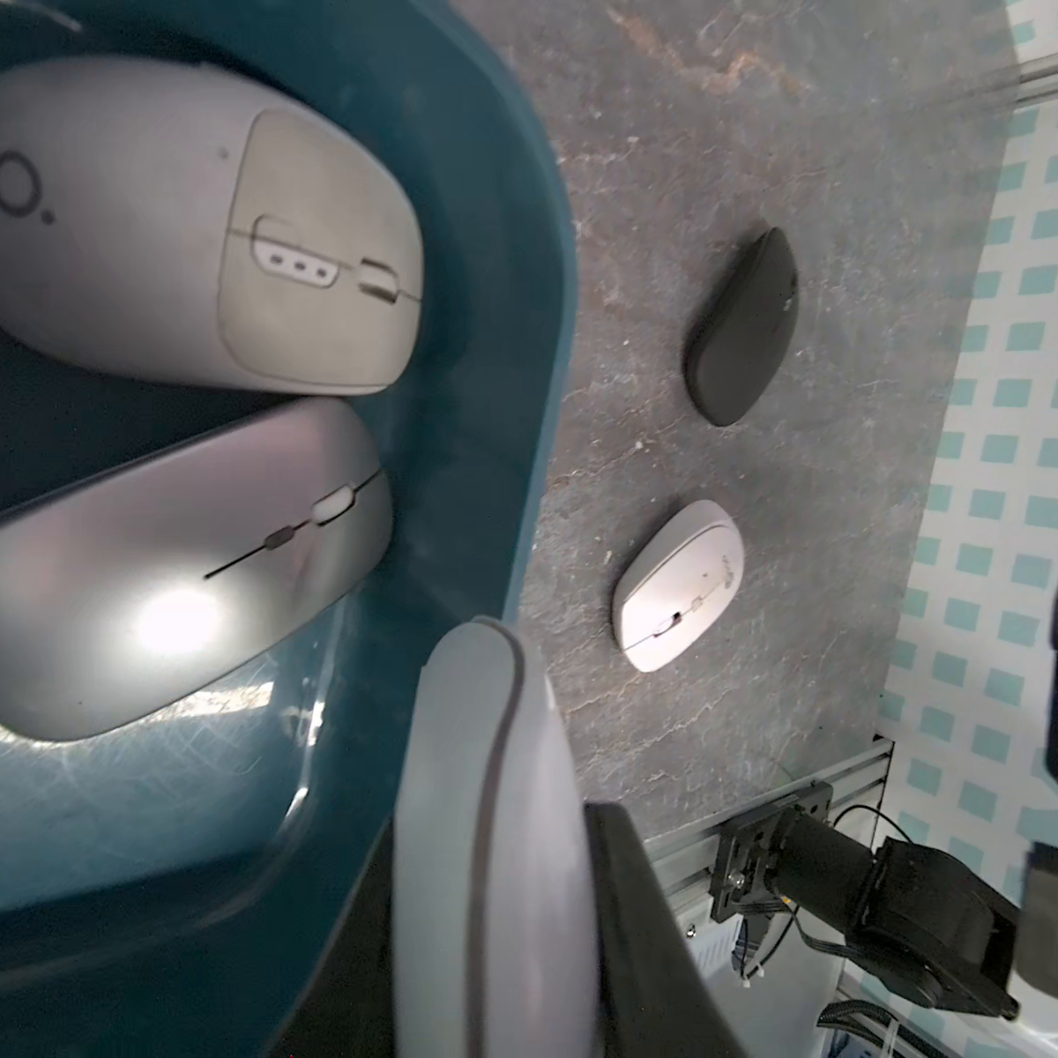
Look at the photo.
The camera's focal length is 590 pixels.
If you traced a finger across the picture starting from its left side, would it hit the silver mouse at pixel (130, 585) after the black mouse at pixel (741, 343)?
no
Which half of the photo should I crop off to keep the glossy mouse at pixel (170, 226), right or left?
right
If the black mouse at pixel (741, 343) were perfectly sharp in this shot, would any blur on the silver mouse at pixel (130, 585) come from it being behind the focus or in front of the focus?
in front of the focus
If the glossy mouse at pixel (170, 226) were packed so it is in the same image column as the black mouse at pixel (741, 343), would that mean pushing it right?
yes
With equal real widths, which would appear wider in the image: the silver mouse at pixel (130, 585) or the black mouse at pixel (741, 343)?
the silver mouse
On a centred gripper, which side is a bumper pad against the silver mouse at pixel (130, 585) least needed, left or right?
right
